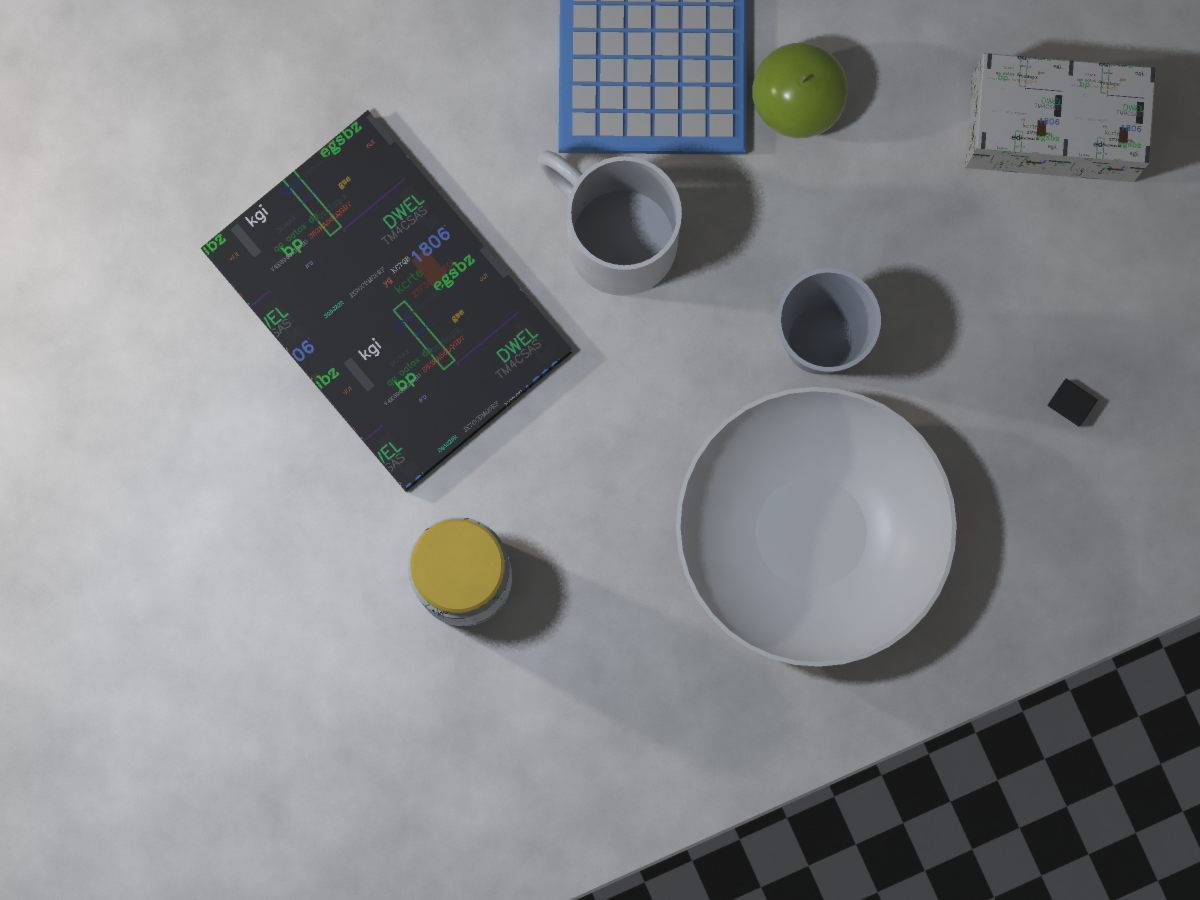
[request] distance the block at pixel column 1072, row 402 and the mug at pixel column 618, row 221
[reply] roughly 1.1 feet
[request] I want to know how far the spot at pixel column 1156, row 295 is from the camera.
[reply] Close to 7.9 feet.
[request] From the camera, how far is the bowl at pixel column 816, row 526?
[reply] Around 7.8 feet.
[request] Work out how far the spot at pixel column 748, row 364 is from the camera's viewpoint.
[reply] The camera is 7.9 feet from the spot at pixel column 748, row 364.
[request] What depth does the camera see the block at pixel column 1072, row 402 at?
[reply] I'd estimate 7.8 feet.
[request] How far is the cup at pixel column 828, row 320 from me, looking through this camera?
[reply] Maybe 7.9 feet.
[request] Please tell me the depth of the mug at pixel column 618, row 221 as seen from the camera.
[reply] That's 7.9 feet.
